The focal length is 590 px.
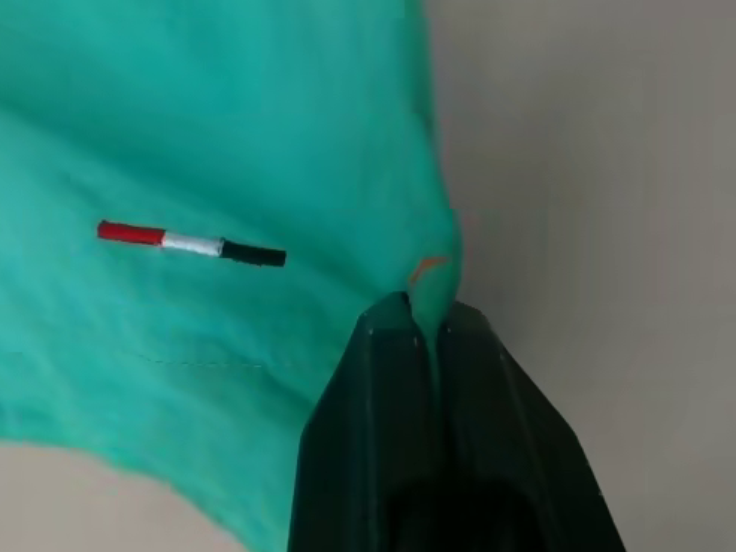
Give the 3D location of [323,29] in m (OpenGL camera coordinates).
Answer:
(-0.009, 0.049, -0.115)

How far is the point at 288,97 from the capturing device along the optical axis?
117 millimetres

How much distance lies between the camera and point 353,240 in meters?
0.11

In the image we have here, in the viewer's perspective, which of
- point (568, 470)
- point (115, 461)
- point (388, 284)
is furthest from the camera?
point (115, 461)

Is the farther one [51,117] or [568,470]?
[51,117]

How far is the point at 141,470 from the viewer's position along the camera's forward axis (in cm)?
13.3

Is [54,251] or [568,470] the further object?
[54,251]

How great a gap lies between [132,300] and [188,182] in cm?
2.8

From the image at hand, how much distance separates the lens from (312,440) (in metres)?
0.07

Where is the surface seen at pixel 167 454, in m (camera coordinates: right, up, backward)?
(-0.044, -0.039, -0.127)

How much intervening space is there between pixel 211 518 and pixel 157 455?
0.02m

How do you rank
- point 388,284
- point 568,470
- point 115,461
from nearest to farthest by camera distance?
point 568,470, point 388,284, point 115,461

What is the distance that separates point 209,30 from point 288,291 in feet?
0.19

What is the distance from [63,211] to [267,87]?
5.4cm

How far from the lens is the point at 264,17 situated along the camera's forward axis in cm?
11.8

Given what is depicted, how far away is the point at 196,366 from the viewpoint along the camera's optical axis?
0.399ft

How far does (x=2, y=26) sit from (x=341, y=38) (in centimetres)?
7.9

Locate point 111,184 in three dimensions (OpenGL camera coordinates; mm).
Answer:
(-56, 20, -125)

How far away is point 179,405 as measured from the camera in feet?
0.41

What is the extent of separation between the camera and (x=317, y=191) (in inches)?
4.50

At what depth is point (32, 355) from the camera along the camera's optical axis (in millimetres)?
134

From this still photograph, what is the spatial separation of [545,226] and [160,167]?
81 millimetres
